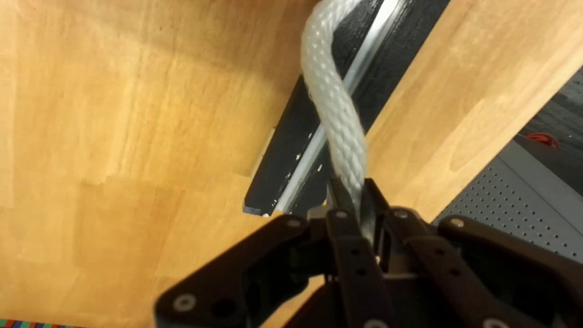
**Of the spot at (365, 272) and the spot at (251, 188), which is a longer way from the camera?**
spot at (251, 188)

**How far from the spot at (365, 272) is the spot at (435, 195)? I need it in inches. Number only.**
13.8

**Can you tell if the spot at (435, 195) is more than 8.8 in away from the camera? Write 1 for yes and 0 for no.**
1

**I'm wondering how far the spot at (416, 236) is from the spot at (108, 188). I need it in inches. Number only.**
12.8

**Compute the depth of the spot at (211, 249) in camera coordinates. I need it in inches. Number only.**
16.2

